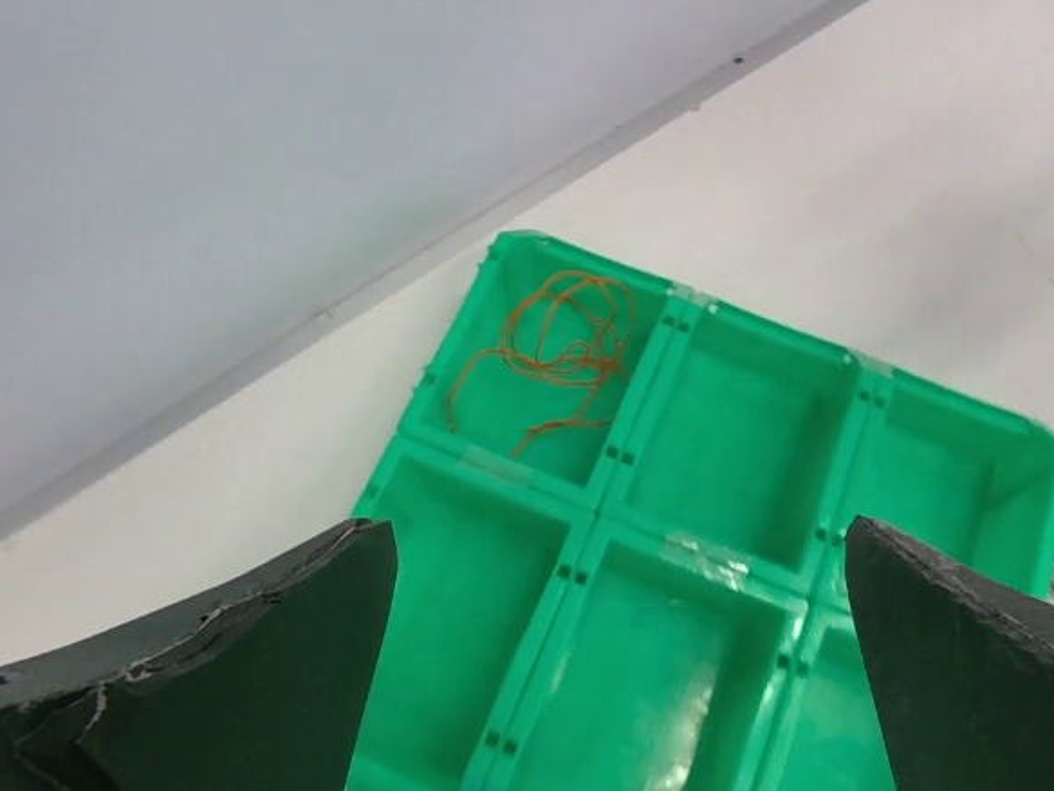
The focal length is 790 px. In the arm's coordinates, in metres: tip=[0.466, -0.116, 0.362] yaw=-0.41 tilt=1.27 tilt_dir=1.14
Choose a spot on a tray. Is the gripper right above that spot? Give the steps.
Tray: at (634, 739)
Where the gripper would land: (593, 690)
Error right in the image ≈ 0.025 m
Error up in the image ≈ -0.026 m
Image right, in the arm's axes = (cos(yaw), sin(yaw)) = (cos(-0.41), sin(-0.41)) = (0.917, -0.399)
Image up, in the arm's axes = (-sin(yaw), cos(yaw)) = (0.399, 0.917)
Move = error right × image right + error up × image up = 0.025 × (0.917, -0.399) + (-0.026) × (0.399, 0.917) = (0.013, -0.034) m
Goal = tip + move = (0.466, -0.116) + (0.013, -0.034) = (0.479, -0.150) m
Length of the move = √(0.013² + (-0.034)²) = 0.036 m
Lined up (within 0.02 m)? 0.036 ≥ 0.02, so no
